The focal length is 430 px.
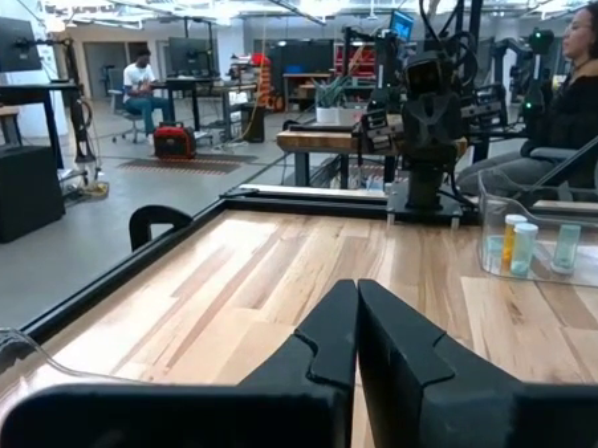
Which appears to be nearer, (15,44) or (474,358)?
(474,358)

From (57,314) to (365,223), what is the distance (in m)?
0.474

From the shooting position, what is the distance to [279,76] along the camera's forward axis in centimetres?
499.1

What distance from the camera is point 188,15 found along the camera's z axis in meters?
4.969

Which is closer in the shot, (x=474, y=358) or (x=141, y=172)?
(x=474, y=358)

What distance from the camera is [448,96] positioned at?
0.572 metres

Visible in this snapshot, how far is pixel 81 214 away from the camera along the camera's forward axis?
3.521 metres

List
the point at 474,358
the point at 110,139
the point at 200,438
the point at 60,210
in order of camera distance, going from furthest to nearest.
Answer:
1. the point at 110,139
2. the point at 60,210
3. the point at 474,358
4. the point at 200,438

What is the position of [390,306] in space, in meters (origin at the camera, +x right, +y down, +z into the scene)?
(0.019, 0.017, 0.086)

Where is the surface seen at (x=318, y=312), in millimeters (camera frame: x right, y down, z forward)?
(4, 17, 85)

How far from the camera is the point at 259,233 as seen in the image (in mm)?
706

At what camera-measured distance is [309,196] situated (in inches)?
33.22

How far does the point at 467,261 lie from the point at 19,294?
94.99 inches

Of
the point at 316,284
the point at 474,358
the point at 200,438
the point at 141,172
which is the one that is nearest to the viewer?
the point at 200,438

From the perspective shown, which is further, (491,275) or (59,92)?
(59,92)

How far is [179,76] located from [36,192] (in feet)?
8.172

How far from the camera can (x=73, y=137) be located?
4.161 metres

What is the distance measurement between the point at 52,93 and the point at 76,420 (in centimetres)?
464.5

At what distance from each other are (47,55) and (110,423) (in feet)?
15.811

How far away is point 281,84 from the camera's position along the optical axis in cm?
501.6

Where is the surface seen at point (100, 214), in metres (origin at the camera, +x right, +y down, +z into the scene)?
(-1.581, -0.079, 3.510)

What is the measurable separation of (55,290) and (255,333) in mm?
2269

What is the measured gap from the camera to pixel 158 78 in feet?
17.187
